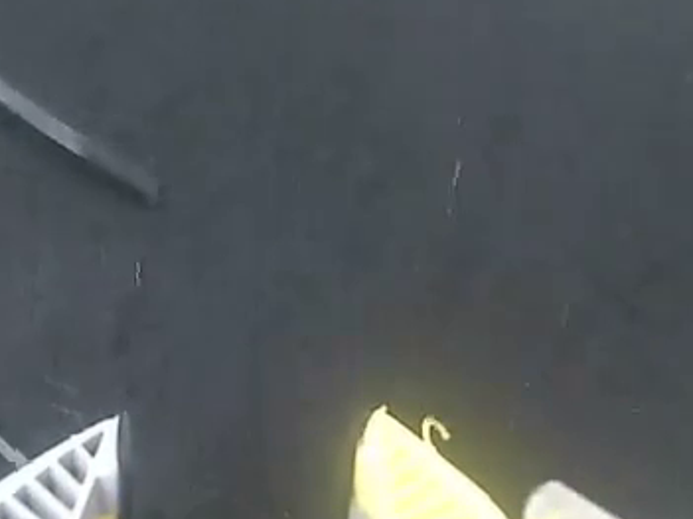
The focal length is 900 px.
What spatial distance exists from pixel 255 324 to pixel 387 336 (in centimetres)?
3.4

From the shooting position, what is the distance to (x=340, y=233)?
0.783ft

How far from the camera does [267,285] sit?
0.23 metres

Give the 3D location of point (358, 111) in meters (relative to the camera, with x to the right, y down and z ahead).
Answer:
(0.003, -0.042, 0.261)

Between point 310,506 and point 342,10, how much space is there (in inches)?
5.99

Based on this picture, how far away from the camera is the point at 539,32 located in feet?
0.97

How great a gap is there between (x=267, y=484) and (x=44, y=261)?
7.5 centimetres

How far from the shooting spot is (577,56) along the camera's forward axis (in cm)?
29.6

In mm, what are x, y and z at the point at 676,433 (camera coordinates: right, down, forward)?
(82, 44, 240)

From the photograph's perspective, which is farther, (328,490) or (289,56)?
(289,56)

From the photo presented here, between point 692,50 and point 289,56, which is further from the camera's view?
point 692,50

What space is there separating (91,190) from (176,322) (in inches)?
1.64

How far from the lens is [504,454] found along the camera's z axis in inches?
8.77

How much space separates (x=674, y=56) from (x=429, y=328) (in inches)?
5.43

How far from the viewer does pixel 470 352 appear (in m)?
0.23

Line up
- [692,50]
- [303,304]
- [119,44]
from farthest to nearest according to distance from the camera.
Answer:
1. [692,50]
2. [119,44]
3. [303,304]

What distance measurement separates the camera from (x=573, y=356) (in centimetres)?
24.2

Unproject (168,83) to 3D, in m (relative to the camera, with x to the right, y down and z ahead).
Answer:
(-0.049, -0.049, 0.246)

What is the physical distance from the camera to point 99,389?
19.8cm

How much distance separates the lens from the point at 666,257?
0.876 ft

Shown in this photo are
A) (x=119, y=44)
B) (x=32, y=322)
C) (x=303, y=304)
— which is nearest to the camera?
(x=32, y=322)

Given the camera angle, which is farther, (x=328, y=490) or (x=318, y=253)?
(x=318, y=253)

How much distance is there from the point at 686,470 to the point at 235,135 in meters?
0.14
